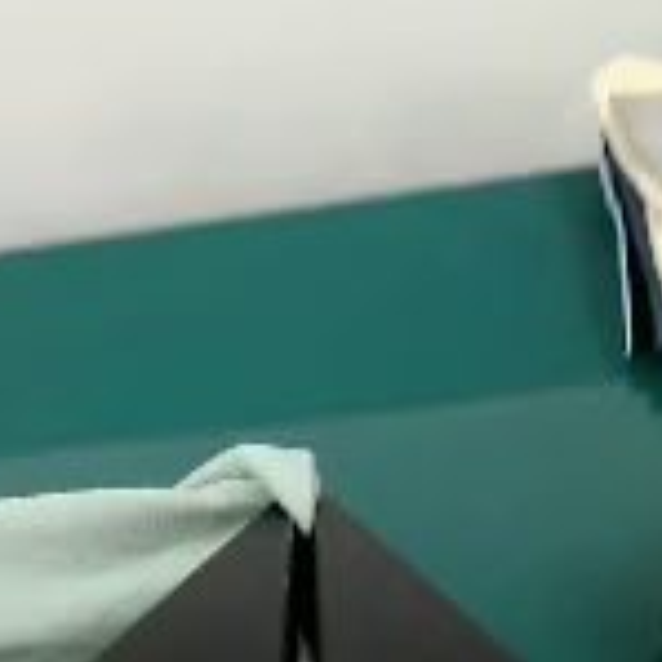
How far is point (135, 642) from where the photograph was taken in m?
0.110

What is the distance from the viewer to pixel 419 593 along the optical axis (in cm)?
12.6

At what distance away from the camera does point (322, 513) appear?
6.16 inches

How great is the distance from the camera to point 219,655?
0.107 meters

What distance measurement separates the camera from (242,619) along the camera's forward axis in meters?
0.117

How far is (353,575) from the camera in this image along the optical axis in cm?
13.2
